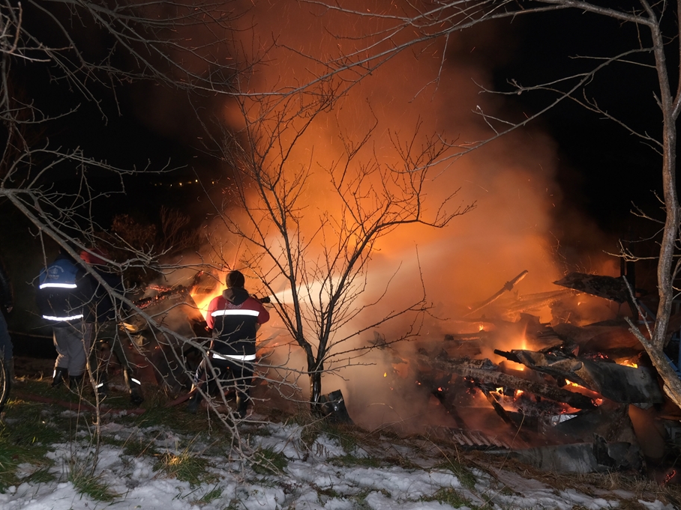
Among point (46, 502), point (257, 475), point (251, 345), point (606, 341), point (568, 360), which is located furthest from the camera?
point (606, 341)

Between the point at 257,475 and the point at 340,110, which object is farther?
the point at 340,110

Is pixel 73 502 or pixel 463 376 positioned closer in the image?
pixel 73 502

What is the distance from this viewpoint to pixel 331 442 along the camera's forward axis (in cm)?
491

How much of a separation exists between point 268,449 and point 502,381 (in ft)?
17.1

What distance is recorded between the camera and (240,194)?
5444 mm

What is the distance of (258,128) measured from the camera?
5.35 metres

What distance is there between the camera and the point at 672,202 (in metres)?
2.99

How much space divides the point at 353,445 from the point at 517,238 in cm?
1259

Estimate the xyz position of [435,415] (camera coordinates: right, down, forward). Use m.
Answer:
(1.60, 2.72, 8.96)

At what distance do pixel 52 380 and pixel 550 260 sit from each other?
13930mm

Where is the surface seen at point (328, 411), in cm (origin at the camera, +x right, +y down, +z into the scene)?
(-15, 182, 608)

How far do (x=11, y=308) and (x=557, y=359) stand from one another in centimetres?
757

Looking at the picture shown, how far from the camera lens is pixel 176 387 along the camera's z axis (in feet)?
22.7

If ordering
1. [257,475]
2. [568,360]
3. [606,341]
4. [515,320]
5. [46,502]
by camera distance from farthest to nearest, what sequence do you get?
1. [515,320]
2. [606,341]
3. [568,360]
4. [257,475]
5. [46,502]

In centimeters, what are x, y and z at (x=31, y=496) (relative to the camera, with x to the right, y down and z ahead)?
(-177, 138, 291)

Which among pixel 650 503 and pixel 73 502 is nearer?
pixel 73 502

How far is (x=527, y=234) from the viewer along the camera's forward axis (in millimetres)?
16134

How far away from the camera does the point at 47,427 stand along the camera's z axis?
4030mm

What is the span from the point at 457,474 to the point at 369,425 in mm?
4963

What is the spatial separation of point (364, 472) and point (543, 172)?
47.6ft

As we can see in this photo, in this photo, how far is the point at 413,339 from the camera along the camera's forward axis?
10428mm

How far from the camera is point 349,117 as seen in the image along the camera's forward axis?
9501 mm
